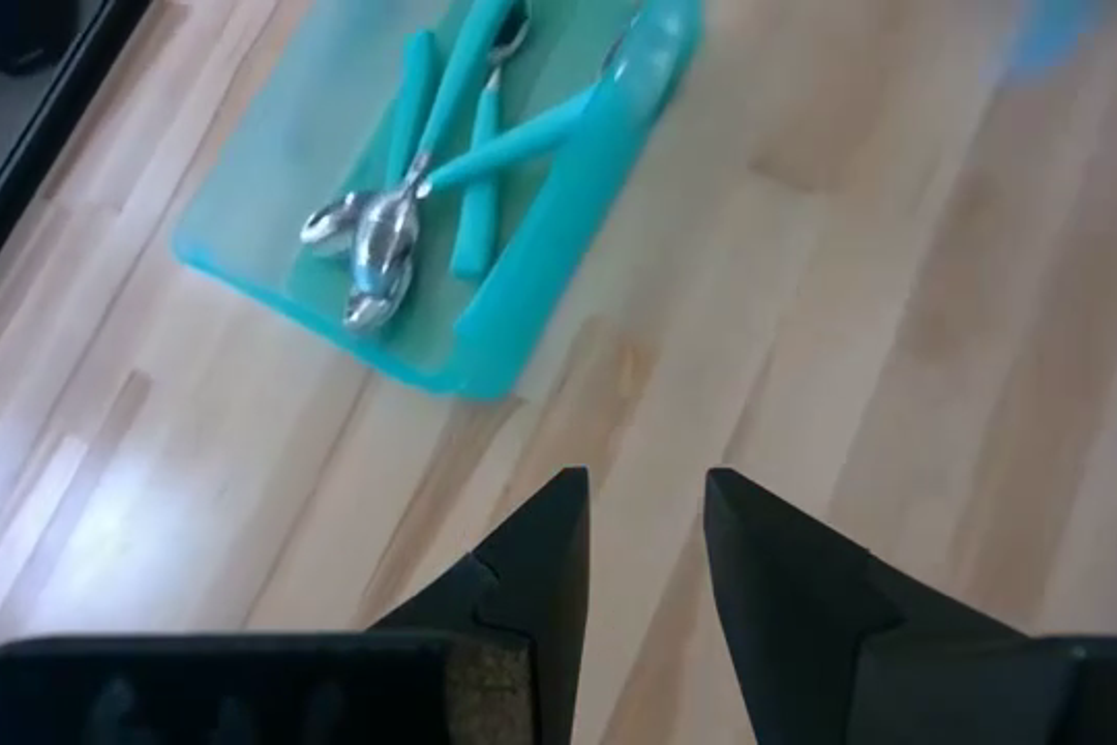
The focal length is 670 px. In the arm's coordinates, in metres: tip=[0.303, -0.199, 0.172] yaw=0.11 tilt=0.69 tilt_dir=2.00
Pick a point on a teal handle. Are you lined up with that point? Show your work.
Teal handle: pixel (418, 52)
Going straight down, the gripper lands at: (725, 552)
Gap right in the image ≈ -0.161 m
Gap up in the image ≈ 0.288 m
Image right, in the arm's axes = (cos(yaw), sin(yaw)) = (cos(0.11), sin(0.11)) = (0.994, 0.110)
Image up, in the arm's axes = (-sin(yaw), cos(yaw)) = (-0.110, 0.994)
Move = gap right × image right + gap up × image up = -0.161 × (0.994, 0.110) + 0.288 × (-0.110, 0.994) = (-0.192, 0.269) m
New position = tip + move = (0.303, -0.199) + (-0.192, 0.269) = (0.111, 0.070) m
Length of the move = √((-0.192)² + 0.269²) = 0.330 m
Lined up (within 0.02 m)? 0.330 ≥ 0.02, so no
